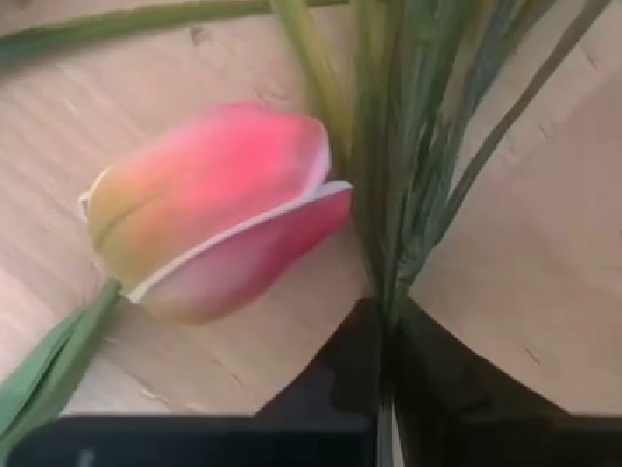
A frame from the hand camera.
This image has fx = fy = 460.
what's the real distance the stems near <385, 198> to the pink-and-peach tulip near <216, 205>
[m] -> ~0.045 meters
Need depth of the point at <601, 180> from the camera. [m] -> About 0.099 meters from the camera.
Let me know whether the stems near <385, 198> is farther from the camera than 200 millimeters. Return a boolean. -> False
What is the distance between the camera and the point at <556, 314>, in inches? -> Estimated at 4.1 inches.
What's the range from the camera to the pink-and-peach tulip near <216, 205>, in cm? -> Its depth is about 6.8 centimeters.
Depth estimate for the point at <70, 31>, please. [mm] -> Close to 94 millimeters.
